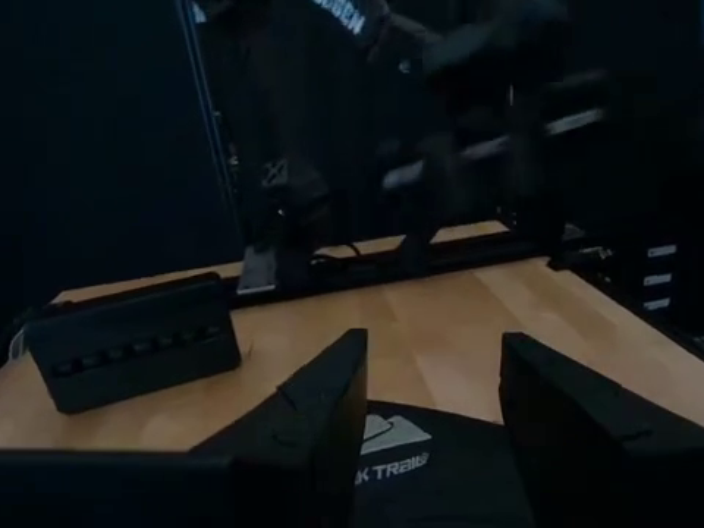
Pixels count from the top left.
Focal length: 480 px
Query: what depth is the logo at <383, 434> at
A. 0.872m
B. 0.419m
C. 0.201m
D. 0.097m
Result: C. 0.201m
Query: what depth is the spot at pixel <204, 188> at
A. 1.932m
B. 1.223m
Result: B. 1.223m
Query: what depth is the spot at pixel <24, 110> at
A. 1.129m
B. 0.671m
Result: A. 1.129m
Query: what depth is the spot at pixel <0, 409> at
A. 0.226m
B. 0.507m
C. 0.339m
D. 0.151m
Result: B. 0.507m
